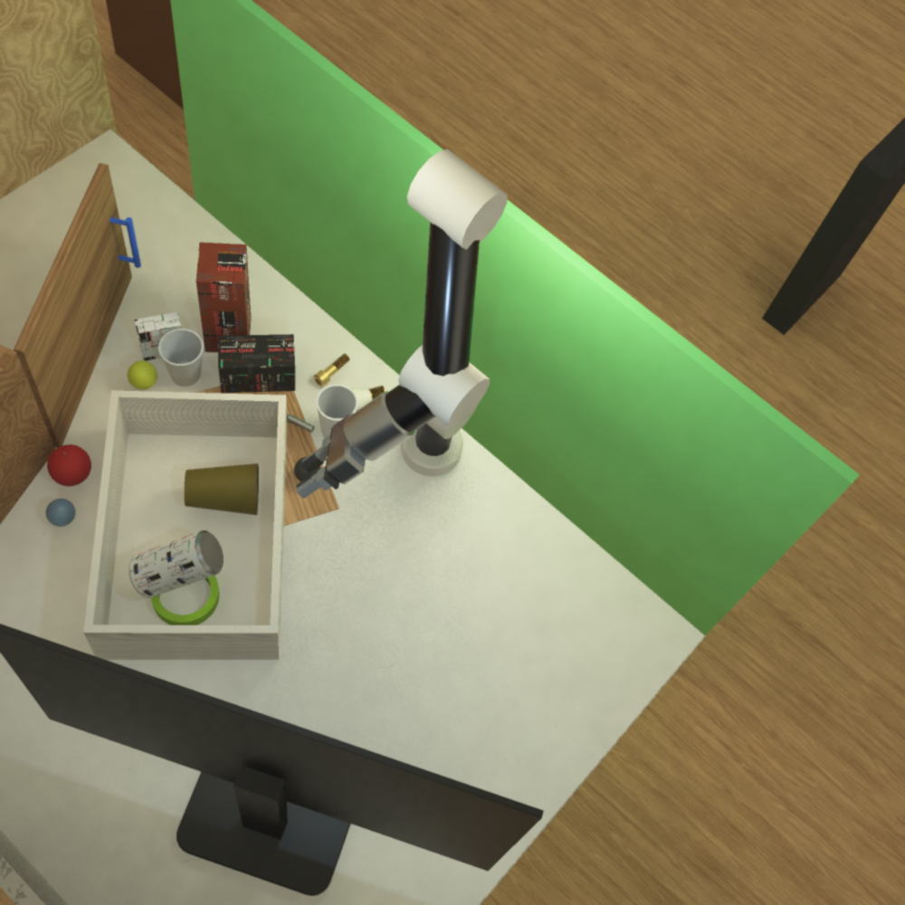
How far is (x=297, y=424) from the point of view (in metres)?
1.868

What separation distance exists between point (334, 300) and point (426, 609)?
2.767ft

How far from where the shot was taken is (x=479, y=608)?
1.769 m

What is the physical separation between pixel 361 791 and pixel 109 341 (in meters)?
0.966

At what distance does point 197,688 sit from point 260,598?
15.9 cm

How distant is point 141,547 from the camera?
174.5cm

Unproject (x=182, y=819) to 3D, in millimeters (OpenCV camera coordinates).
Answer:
(-368, 499, 1567)

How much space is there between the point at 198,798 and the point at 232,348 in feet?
2.263

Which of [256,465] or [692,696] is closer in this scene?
[256,465]

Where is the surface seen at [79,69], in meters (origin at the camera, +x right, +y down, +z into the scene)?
(-0.633, -0.650, 1.954)

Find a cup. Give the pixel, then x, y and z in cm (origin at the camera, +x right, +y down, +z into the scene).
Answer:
[223,489], at (-34.3, 5.5, 172.9)

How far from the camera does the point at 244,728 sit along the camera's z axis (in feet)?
3.895

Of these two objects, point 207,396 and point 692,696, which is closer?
point 207,396

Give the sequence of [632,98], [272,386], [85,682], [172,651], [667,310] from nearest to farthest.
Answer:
1. [85,682]
2. [172,651]
3. [272,386]
4. [667,310]
5. [632,98]

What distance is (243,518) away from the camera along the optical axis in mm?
1788

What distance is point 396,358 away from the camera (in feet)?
7.667

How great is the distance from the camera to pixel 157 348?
1880 millimetres

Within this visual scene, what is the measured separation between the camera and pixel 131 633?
5.146 feet

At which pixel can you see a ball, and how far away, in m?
[61, 512], 1.718 m
